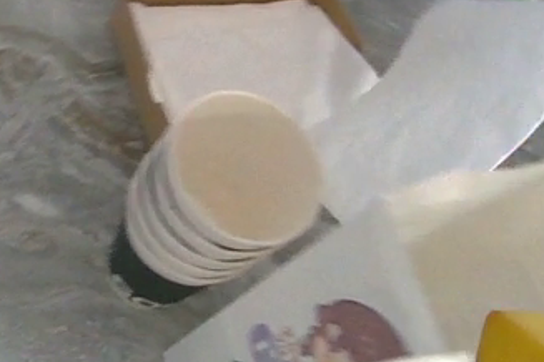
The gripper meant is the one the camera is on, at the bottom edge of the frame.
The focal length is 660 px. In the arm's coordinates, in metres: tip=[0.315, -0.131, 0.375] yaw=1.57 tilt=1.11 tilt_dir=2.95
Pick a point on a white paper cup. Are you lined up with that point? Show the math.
White paper cup: at (223, 180)
Going straight down, the gripper lands: below the image
Error right in the image ≈ 0.084 m
Error up in the image ≈ 0.142 m
Image right, in the arm's axes = (cos(yaw), sin(yaw)) = (cos(1.57), sin(1.57)) = (0.001, 1.000)
Image up, in the arm's axes = (-sin(yaw), cos(yaw)) = (-1.000, 0.001)
Move = error right × image right + error up × image up = 0.084 × (0.001, 1.000) + 0.142 × (-1.000, 0.001) = (-0.142, 0.084) m
Target = tip + move = (0.315, -0.131) + (-0.142, 0.084) = (0.173, -0.047) m
Length of the move = √((-0.142)² + 0.084²) = 0.165 m
Lined up (within 0.02 m)? 0.165 ≥ 0.02, so no
